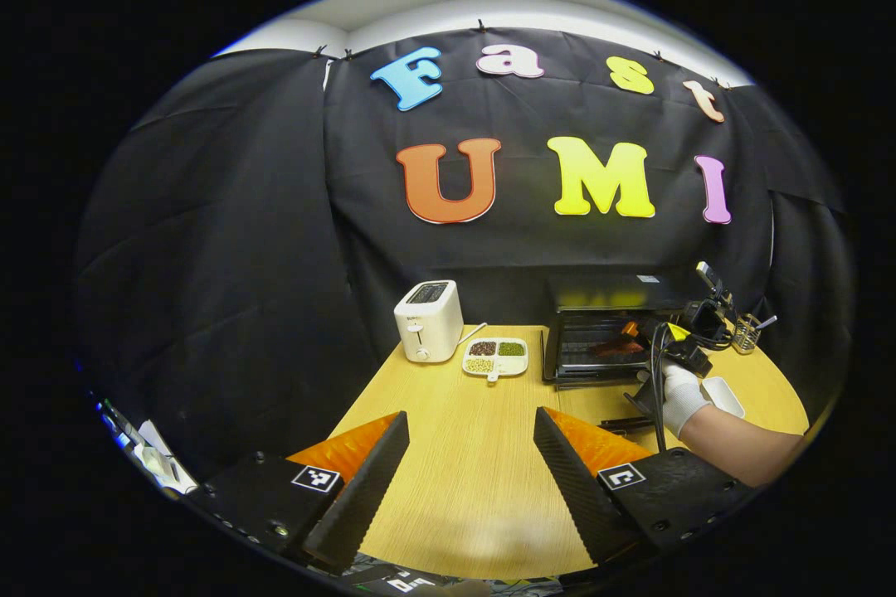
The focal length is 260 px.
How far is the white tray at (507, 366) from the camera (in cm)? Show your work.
True size ≈ 15.2 cm
Edges: (462, 359), (528, 359)
Apparent size = 528 − 462 = 66 px
Depth = focal length × true size / apparent size = 260 × 15.2 / 66 = 59.9 cm
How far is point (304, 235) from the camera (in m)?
0.631
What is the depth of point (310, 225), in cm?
64.3
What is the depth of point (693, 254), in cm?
66.2
